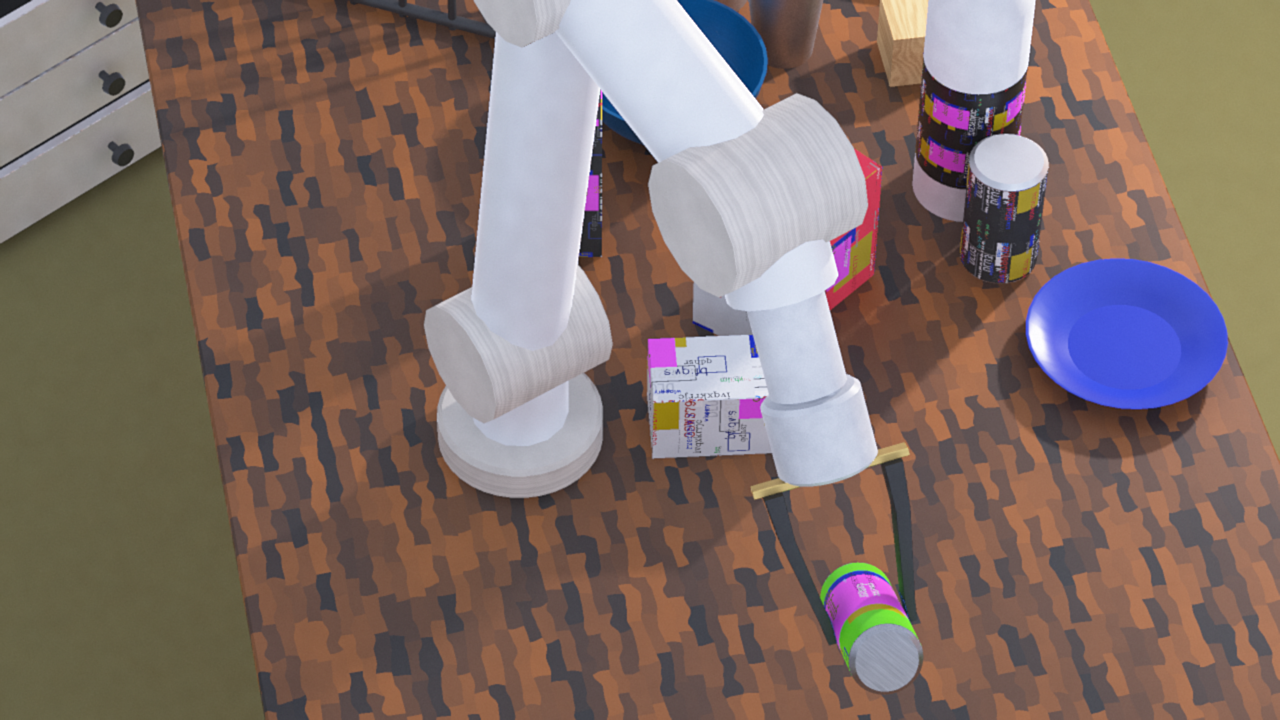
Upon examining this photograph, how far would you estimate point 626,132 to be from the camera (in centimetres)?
336.2

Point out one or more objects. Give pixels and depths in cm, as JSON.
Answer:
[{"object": "can", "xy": [1003, 208], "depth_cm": 323.6}, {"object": "plate", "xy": [1126, 333], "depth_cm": 326.9}]

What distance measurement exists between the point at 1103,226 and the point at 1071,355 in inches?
6.18

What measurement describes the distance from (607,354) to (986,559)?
34.5cm

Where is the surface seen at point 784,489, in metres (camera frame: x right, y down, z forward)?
(0.102, 0.091, 2.734)

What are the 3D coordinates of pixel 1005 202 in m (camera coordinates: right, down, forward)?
(0.304, -0.131, 3.230)

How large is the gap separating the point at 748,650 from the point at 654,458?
0.209 metres

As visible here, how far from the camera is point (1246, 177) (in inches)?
179.01

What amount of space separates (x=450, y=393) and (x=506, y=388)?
14.0 cm

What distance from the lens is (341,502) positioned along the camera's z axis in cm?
314.7

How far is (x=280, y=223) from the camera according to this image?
10.993ft

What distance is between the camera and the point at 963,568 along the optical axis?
310.7cm

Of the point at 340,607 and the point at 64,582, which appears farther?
the point at 64,582

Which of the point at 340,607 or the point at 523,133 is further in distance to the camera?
the point at 340,607

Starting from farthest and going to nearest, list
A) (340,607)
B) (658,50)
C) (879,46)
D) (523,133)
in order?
(879,46), (340,607), (523,133), (658,50)

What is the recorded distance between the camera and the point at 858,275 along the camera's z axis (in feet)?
10.805

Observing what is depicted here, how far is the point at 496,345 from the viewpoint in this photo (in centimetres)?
303.6

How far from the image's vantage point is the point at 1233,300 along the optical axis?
14.497ft
